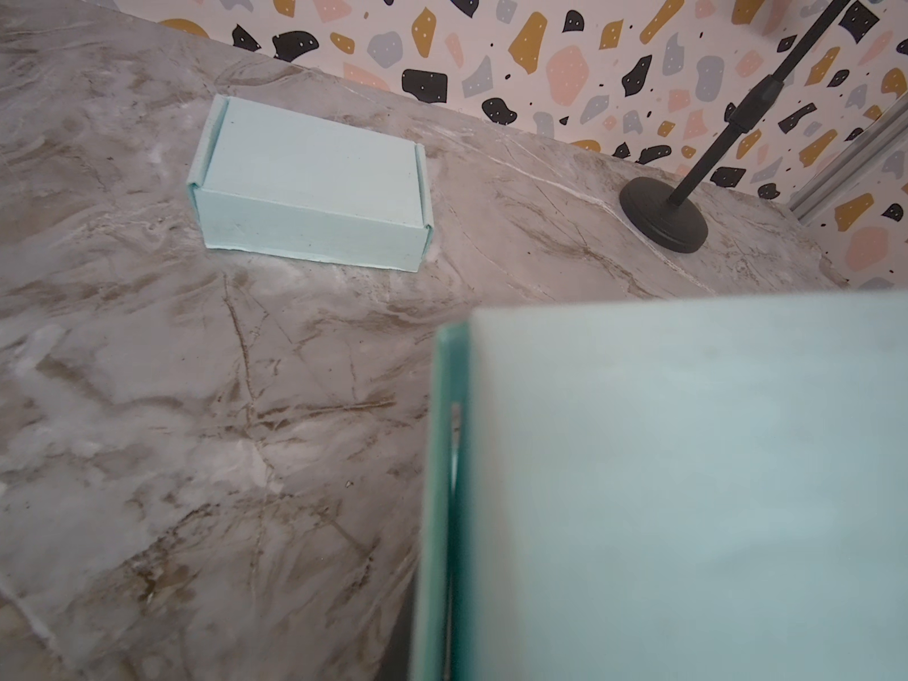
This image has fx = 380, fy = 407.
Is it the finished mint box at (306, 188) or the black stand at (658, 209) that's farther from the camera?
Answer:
black stand
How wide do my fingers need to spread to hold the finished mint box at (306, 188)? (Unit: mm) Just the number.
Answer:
110
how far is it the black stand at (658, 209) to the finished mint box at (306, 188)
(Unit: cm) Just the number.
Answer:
39.7
